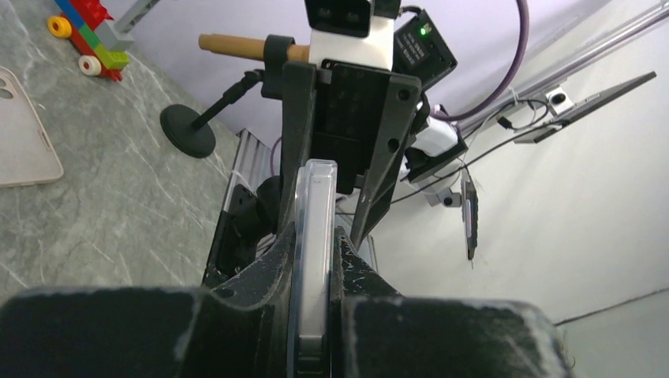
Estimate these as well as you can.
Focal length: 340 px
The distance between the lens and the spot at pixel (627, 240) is 146.2 cm.
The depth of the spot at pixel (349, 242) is 11.8 cm.
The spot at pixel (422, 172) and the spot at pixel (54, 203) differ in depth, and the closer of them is the spot at pixel (54, 203).
